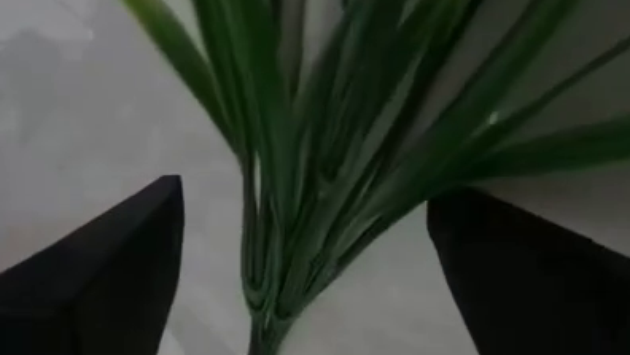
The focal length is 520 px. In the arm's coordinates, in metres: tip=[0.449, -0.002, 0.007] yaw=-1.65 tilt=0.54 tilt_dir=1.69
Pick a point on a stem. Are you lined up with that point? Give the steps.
Stem: pixel (277, 169)
Where the gripper would land: (342, 164)
Offset right in the image ~ -0.016 m
Offset up in the image ~ -0.004 m
Image right, in the arm's axes = (cos(yaw), sin(yaw)) = (cos(-1.65), sin(-1.65)) = (-0.079, -0.997)
Image up, in the arm's axes = (-sin(yaw), cos(yaw)) = (0.997, -0.079)
Move = offset right * image right + offset up * image up = -0.016 * (-0.079, -0.997) + (-0.004) * (0.997, -0.079) = (-0.003, 0.016) m
Goal = tip + move = (0.449, -0.002) + (-0.003, 0.016) = (0.446, 0.014) m
Distance to move = sqrt((-0.003)**2 + 0.016**2) = 0.016 m
Lined up (within 0.02 m)? 0.016 < 0.02, so yes
